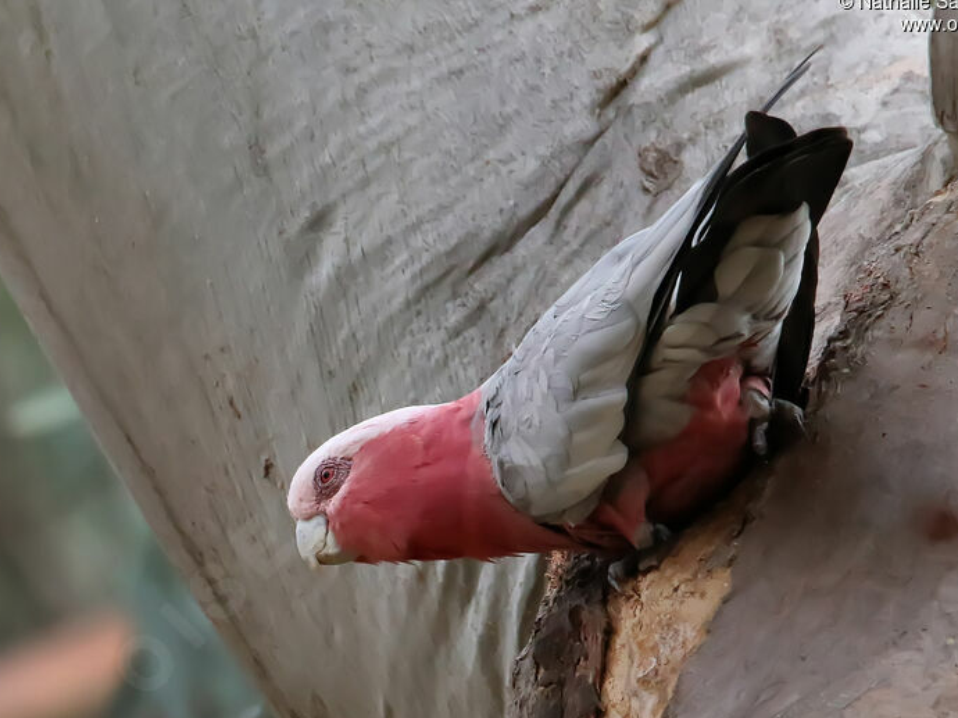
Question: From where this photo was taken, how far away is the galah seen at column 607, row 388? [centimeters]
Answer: 98.5 cm

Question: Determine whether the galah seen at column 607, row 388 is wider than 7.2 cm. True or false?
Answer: True

